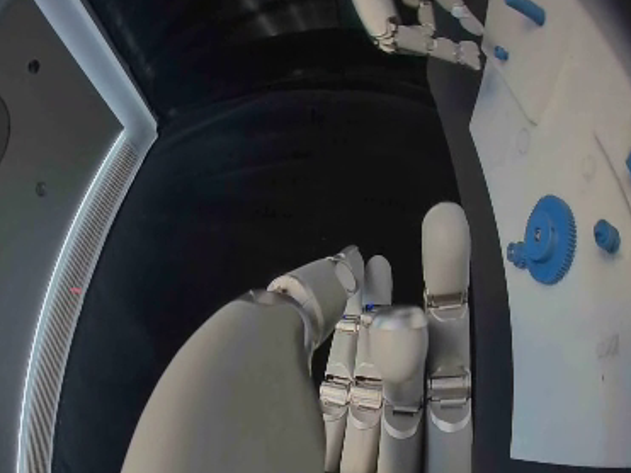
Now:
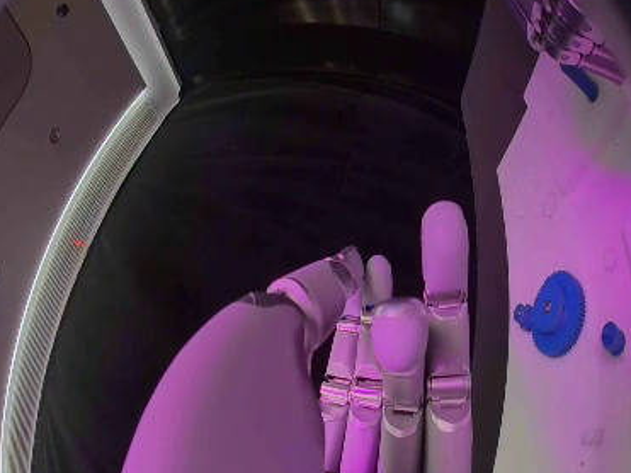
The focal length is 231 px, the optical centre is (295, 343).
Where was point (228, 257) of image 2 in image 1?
[222, 274]
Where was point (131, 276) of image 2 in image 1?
[130, 311]
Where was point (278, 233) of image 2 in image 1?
[267, 241]
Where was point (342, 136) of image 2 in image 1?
[318, 136]
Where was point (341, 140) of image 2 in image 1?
[317, 140]
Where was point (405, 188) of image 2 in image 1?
[385, 171]
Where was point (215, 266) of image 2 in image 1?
[210, 285]
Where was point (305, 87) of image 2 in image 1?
[276, 97]
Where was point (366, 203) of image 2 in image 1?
[349, 194]
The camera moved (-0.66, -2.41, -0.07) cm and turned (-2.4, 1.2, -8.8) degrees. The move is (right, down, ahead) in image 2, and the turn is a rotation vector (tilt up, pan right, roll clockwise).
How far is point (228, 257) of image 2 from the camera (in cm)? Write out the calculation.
Same point in image 1: (222, 274)
Lens distortion: too large to triangulate
Depth ~ 66.9 cm
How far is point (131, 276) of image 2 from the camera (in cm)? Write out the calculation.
Same point in image 1: (130, 311)
Lens distortion: too large to triangulate
Depth ~ 74.4 cm
